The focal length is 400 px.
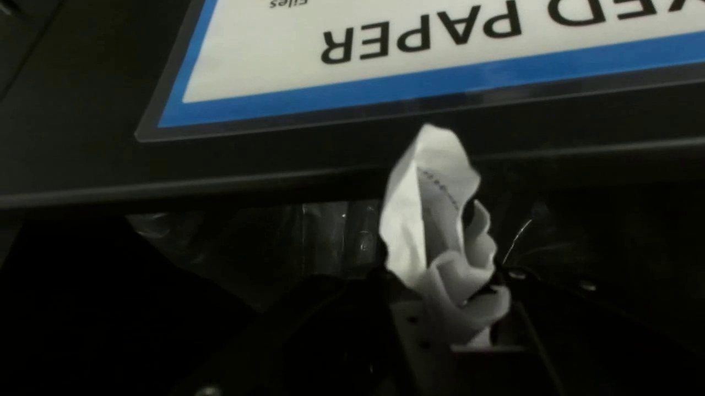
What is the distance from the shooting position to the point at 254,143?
0.469 ft

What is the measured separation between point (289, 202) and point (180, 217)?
11.6 cm

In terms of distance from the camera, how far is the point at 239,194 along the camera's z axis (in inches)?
5.61

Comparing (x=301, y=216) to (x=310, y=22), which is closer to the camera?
(x=310, y=22)

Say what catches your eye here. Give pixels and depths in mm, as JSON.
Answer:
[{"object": "crumpled white paper scrap", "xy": [440, 220], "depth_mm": 120}]

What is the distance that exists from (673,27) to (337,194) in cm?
11.7

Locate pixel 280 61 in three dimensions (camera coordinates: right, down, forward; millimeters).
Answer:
(-29, -55, 159)

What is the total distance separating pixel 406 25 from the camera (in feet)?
0.499

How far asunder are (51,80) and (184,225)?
96 mm

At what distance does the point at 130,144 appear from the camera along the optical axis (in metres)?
0.159

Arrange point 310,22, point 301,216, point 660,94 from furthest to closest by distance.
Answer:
point 301,216
point 310,22
point 660,94

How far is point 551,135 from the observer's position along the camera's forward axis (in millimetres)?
118

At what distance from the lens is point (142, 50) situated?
0.612ft

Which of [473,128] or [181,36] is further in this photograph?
[181,36]

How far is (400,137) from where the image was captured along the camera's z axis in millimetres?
130

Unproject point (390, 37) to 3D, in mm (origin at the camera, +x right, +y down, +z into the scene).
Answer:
(14, -61, 151)

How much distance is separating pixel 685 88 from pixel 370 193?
0.096m

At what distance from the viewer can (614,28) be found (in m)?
0.130
